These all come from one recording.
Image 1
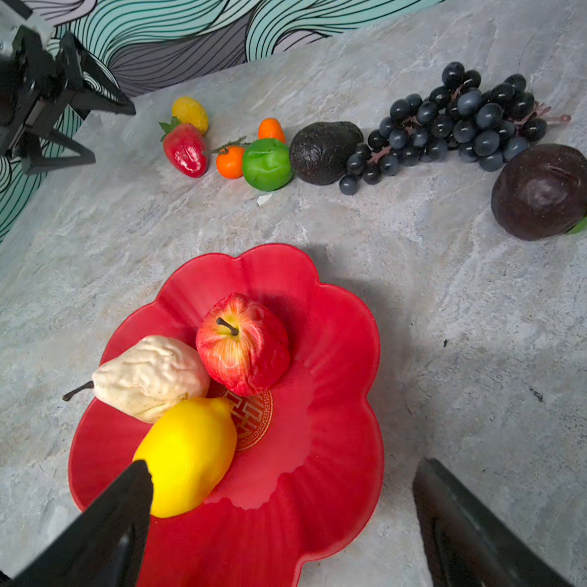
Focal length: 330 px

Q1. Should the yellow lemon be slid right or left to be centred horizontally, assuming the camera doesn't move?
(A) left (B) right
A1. B

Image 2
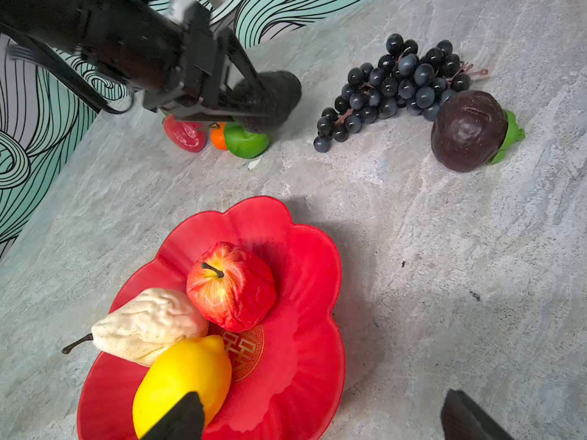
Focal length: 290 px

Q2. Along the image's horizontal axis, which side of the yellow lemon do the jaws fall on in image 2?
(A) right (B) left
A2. A

